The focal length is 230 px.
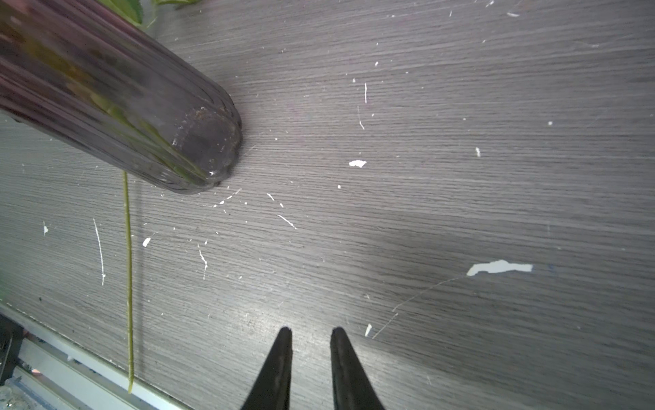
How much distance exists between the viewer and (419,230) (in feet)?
0.528

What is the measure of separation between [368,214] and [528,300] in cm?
10.5

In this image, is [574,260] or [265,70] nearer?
[574,260]

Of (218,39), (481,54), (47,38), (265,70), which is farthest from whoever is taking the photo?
(218,39)

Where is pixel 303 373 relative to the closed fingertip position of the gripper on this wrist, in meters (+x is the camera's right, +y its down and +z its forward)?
(-0.006, 0.066, 0.077)

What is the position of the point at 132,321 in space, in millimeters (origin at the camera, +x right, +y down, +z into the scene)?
(-184, 109, 233)

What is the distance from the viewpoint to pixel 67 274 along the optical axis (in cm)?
27.9

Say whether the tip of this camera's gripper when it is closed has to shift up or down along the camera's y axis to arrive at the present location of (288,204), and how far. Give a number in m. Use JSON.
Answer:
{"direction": "up", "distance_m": 0.052}

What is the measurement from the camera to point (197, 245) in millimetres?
222

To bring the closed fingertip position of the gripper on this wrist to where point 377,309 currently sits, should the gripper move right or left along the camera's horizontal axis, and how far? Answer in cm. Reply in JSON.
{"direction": "right", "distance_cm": 4.6}

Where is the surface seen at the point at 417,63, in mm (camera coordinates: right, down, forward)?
(82, -106, 180)

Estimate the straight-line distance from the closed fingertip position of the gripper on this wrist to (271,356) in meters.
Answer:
0.023

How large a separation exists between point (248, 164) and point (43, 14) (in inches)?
5.42

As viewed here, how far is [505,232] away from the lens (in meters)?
0.145

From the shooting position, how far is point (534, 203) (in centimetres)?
14.2

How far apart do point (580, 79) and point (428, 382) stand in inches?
7.98

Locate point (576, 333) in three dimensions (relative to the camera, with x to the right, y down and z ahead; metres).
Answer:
(0.147, 0.066, 0.127)

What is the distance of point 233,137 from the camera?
21.1cm

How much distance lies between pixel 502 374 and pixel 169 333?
26.2cm

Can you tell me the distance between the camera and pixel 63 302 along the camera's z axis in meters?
0.273

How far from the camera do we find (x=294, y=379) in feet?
0.566

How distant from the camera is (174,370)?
0.208 m

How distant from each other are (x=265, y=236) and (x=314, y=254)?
47 millimetres

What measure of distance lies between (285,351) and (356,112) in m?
0.169

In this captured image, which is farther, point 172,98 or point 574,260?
point 172,98

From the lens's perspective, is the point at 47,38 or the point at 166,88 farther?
the point at 166,88

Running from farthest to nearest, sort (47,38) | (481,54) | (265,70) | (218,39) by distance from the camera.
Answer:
(218,39), (265,70), (481,54), (47,38)
